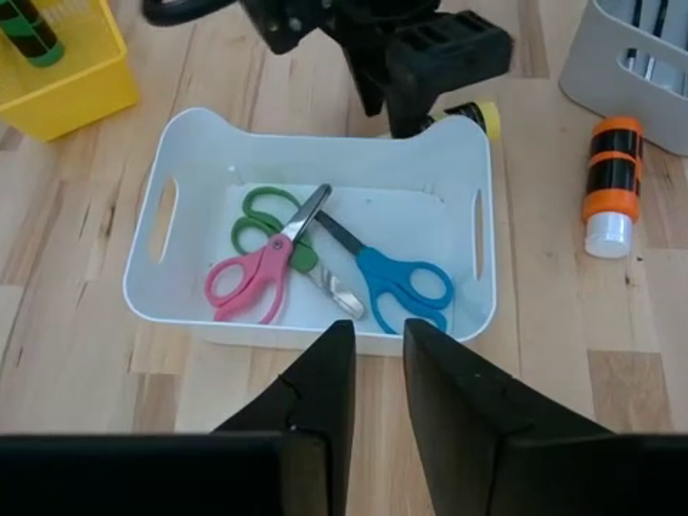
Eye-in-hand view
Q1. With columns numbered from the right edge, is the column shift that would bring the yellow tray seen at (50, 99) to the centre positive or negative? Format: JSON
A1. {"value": "negative"}

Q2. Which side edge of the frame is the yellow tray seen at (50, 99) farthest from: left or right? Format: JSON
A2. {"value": "right"}

